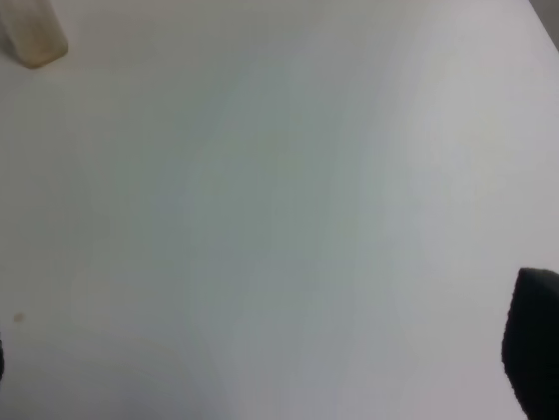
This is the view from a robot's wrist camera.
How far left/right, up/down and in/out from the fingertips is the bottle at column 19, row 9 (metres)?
left 0.169, up 0.019 and forward 0.384

